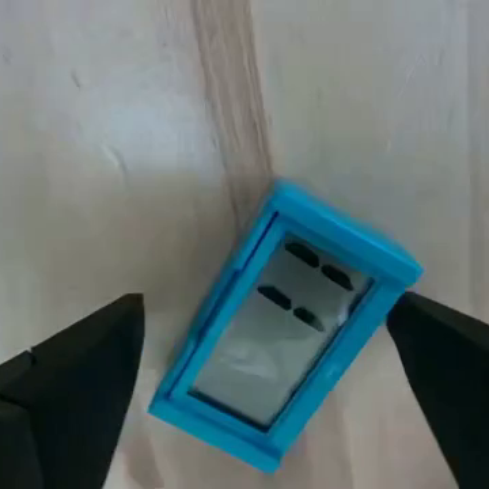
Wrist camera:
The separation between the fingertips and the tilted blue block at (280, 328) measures 1.3 cm.
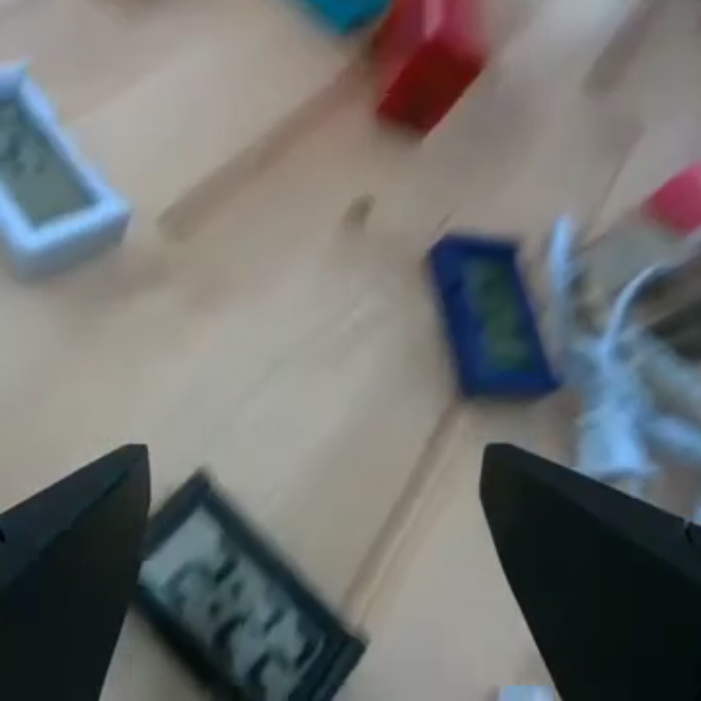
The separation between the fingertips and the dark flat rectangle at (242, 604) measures 6.4 cm.
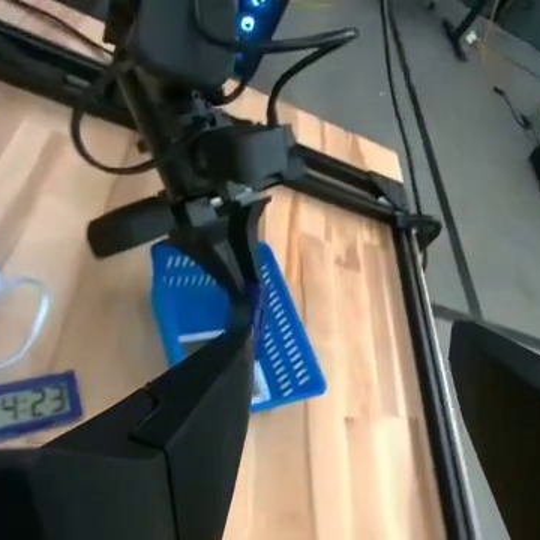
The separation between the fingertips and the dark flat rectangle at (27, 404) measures 30.9 cm.
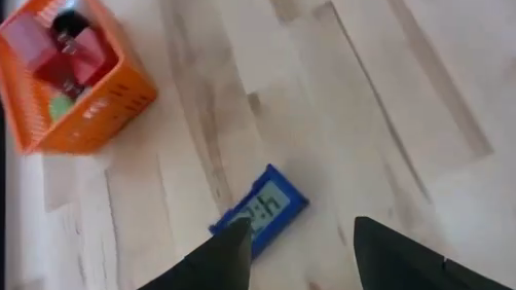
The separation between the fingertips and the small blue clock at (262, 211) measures 10.8 cm.
